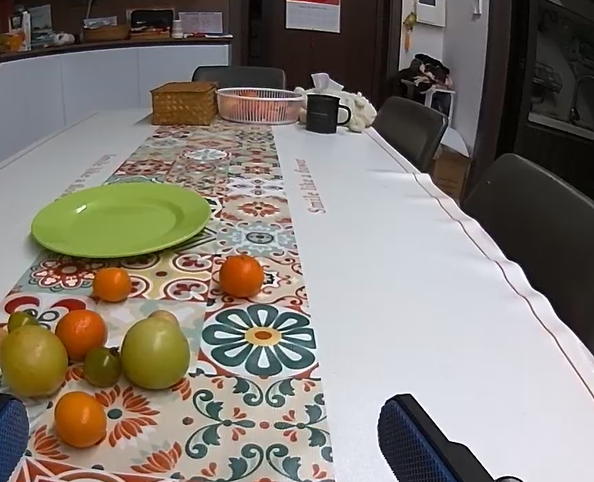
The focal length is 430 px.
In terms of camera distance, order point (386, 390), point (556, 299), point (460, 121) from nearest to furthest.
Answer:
point (386, 390) → point (556, 299) → point (460, 121)

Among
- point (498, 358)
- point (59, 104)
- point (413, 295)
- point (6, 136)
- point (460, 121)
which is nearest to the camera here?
point (498, 358)

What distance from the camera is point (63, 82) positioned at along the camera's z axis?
1.86 meters

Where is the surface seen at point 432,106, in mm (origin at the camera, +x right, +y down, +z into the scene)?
(762, -724, 2173)

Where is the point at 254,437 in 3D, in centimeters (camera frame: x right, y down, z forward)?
(-2.3, 12.2, 24.6)

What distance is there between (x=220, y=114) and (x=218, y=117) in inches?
0.53

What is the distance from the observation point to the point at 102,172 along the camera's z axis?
0.68 meters

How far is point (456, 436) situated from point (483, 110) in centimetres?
196.0

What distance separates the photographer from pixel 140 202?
54.1 cm

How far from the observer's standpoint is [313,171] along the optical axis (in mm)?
760

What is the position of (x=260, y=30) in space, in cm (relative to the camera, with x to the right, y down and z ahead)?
(-16.4, -126.4, 233.5)

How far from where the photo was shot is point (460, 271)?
1.578 ft

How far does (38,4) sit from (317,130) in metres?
2.06

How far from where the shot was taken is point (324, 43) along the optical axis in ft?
7.90

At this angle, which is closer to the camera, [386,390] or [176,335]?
[176,335]

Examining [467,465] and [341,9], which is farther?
[341,9]

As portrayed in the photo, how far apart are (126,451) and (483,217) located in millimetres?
597

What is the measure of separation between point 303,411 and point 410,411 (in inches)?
7.37

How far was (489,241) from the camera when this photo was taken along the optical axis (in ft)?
1.82

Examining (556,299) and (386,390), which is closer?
(386,390)

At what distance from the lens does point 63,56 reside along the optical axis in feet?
5.98

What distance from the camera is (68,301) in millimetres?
343

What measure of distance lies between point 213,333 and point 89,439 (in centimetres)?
14.2
